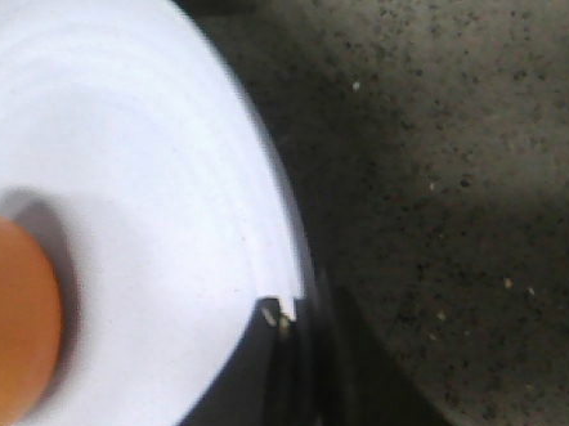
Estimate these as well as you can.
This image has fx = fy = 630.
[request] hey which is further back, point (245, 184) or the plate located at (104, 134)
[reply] The plate located at (104, 134), it's more distant.
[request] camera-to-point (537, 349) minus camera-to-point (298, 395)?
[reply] Estimated 0.097 meters.
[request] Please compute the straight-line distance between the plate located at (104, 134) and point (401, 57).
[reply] Somewhere around 0.097 meters.
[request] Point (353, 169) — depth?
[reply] Maybe 0.206 meters.
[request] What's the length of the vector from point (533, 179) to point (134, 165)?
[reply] roughly 0.119 meters
